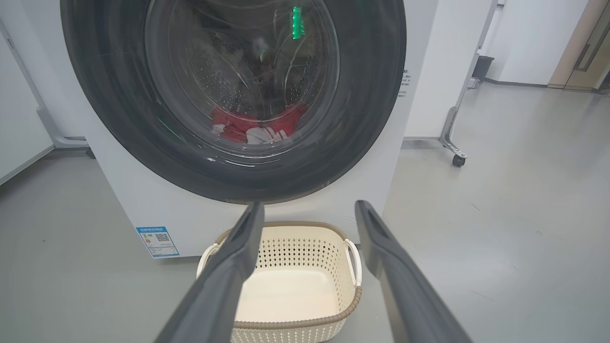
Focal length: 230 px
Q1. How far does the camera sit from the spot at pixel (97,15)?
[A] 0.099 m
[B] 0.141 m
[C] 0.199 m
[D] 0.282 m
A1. [D] 0.282 m

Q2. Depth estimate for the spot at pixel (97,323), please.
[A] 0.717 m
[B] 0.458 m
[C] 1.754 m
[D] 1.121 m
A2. [B] 0.458 m

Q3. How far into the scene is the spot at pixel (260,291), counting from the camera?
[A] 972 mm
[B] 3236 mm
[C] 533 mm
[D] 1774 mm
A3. [C] 533 mm

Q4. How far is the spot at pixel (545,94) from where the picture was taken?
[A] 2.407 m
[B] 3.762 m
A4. [A] 2.407 m

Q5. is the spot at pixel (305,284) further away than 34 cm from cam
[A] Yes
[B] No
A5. [A] Yes

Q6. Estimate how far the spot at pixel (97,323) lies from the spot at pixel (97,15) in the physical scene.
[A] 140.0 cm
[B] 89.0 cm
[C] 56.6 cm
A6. [C] 56.6 cm

